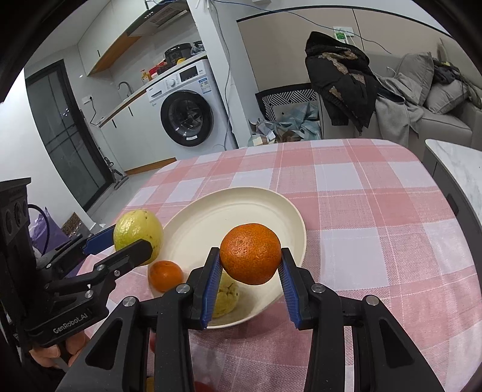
<question>If you start at the cream plate seen at column 199, row 228 and move toward the washing machine seen at column 193, row 117 in the picture, do you go down or up?</question>
<answer>Up</answer>
<question>hey, quick one: if someone slid the orange seen at column 250, row 251 over to the washing machine seen at column 193, row 117, would it be getting closer to the camera or farther from it?</question>
<answer>Farther</answer>
<question>Is the orange seen at column 250, row 251 narrow enough to fit between fingers that open to 9 centimetres?</question>
<answer>Yes</answer>
<question>Which way does the orange seen at column 250, row 251 have to go in the picture to reach the washing machine seen at column 193, row 117? Up or down?</question>
<answer>Up</answer>
<question>Destination is the orange seen at column 250, row 251. Moving the cream plate seen at column 199, row 228 there: closer to the camera or farther from the camera?</question>
<answer>Closer</answer>
